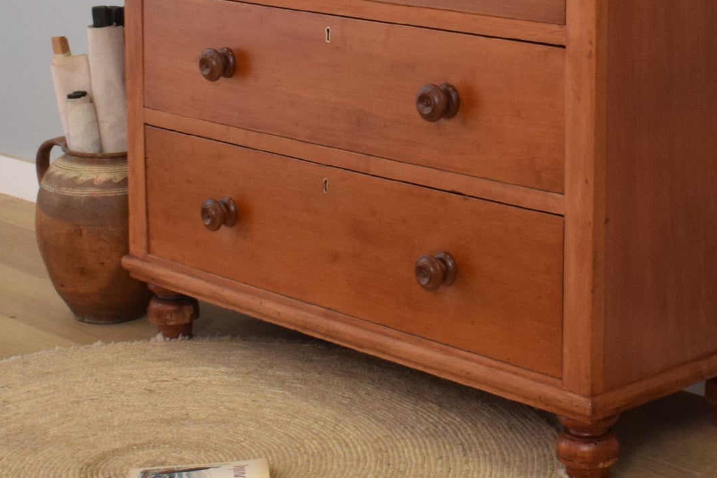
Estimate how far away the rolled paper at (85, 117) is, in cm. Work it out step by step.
Edges: (78, 90), (84, 153)
Real size ≈ 11.1 cm
Size in pixels = √((84 - 78)² + (153 - 90)²) = 63 px
Focal length ≈ 1320 px
Depth = focal length × real size / size in pixels = 1320 × 11.1 / 63 = 232.6 cm
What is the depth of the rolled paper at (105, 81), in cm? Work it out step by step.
Edges: (105, 26), (109, 153)
Real size ≈ 22.5 cm
Size in pixels = √((109 - 105)² + (153 - 26)²) = 127 px
Depth = focal length × real size / size in pixels = 1320 × 22.5 / 127 = 233.9 cm
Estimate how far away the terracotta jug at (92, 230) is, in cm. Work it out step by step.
Edges: (62, 137), (93, 323)
Real size ≈ 32.6 cm
Size in pixels = √((93 - 62)² + (323 - 137)²) = 189 px
Depth = focal length × real size / size in pixels = 1320 × 32.6 / 189 = 227.7 cm
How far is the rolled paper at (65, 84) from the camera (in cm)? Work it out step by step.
Edges: (59, 36), (73, 146)
Real size ≈ 19.9 cm
Size in pixels = √((73 - 59)² + (146 - 36)²) = 111 px
Depth = focal length × real size / size in pixels = 1320 × 19.9 / 111 = 236.6 cm
